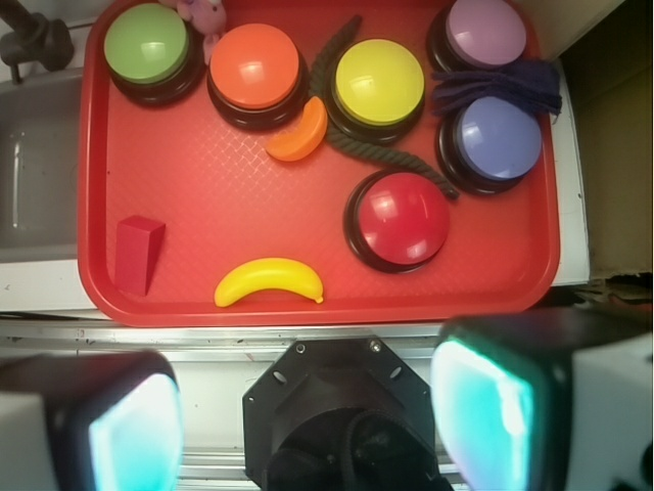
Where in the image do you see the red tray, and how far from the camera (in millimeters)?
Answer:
x=203, y=183, 286 mm
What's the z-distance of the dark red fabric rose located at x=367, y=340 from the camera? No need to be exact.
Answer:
I don't see the dark red fabric rose anywhere in the frame.
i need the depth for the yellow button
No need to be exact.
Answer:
260 mm
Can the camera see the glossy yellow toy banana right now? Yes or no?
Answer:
yes
